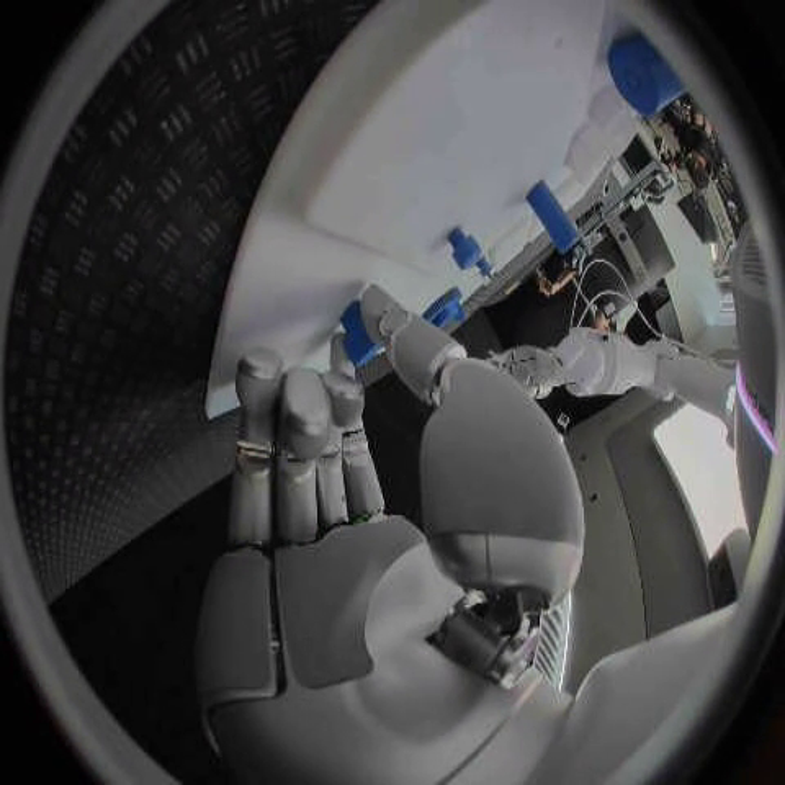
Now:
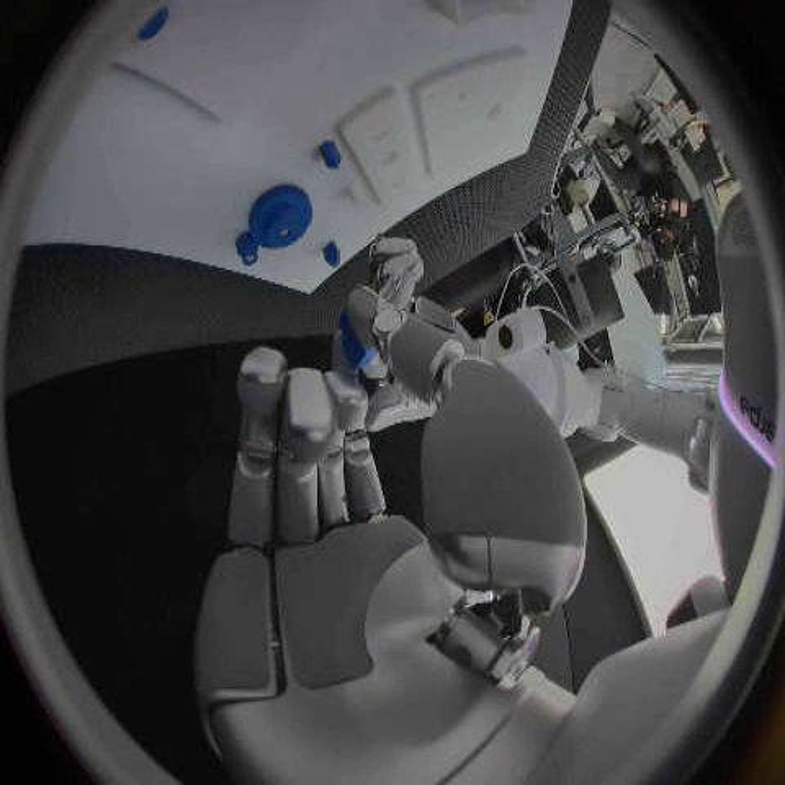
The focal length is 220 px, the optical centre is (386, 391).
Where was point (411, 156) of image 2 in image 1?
[522, 239]
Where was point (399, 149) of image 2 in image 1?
[518, 241]
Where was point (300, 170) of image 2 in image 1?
[460, 278]
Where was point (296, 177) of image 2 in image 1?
[456, 282]
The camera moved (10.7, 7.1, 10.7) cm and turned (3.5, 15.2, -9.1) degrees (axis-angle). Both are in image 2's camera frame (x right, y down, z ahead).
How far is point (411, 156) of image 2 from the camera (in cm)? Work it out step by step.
In image 1: (522, 239)
Lens distortion: too large to triangulate
Depth ~ 17.3 cm
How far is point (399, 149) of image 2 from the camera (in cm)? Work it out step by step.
In image 1: (518, 241)
Lens distortion: too large to triangulate
Depth ~ 16.0 cm
